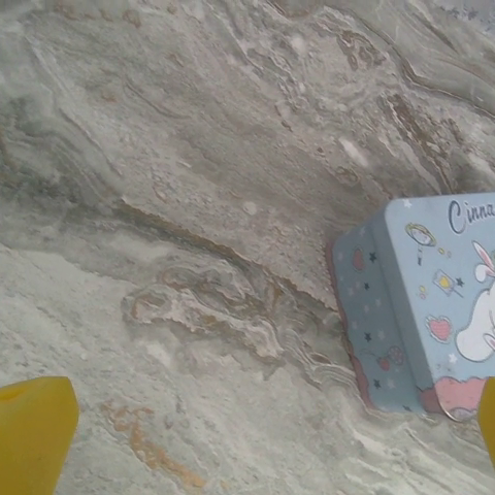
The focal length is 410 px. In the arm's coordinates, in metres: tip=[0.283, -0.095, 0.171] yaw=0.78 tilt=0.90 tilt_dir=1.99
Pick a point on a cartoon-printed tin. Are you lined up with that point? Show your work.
Cartoon-printed tin: pixel (464, 289)
Going straight down, the gripper lands at: (163, 403)
Offset right in the image ≈ 0.158 m
Offset up in the image ≈ 0.064 m
Image right, in the arm's axes = (cos(yaw), sin(yaw)) = (cos(0.78), sin(0.78)) = (0.711, 0.703)
Image up, in the arm's axes = (-sin(yaw), cos(yaw)) = (-0.703, 0.711)
Move = offset right × image right + offset up × image up = 0.158 × (0.711, 0.703) + 0.064 × (-0.703, 0.711) = (0.067, 0.157) m
Target = tip + move = (0.283, -0.095) + (0.067, 0.157) = (0.350, 0.062) m
Length of the move = √(0.067² + 0.157²) = 0.171 m
Lined up (within 0.02 m)? 0.171 ≥ 0.02, so no
